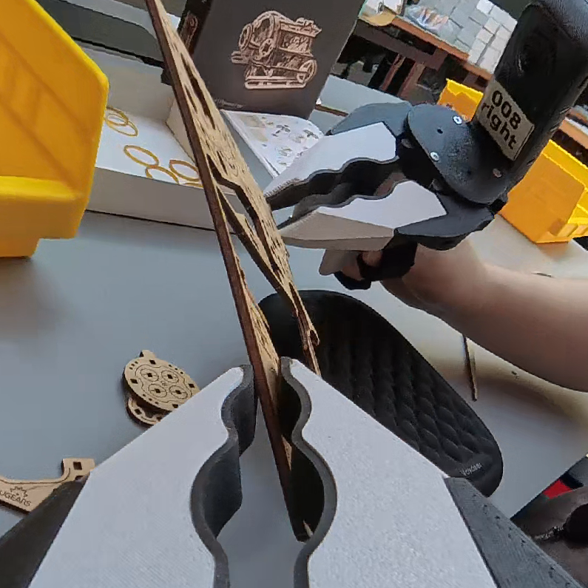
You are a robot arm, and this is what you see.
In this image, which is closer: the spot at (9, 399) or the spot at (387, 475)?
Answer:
The spot at (387, 475).
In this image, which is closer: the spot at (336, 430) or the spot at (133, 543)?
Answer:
The spot at (133, 543).
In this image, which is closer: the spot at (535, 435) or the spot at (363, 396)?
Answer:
The spot at (363, 396).
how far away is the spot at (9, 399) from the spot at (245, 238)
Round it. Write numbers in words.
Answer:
Fourteen centimetres.
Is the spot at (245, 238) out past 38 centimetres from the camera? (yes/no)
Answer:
No.
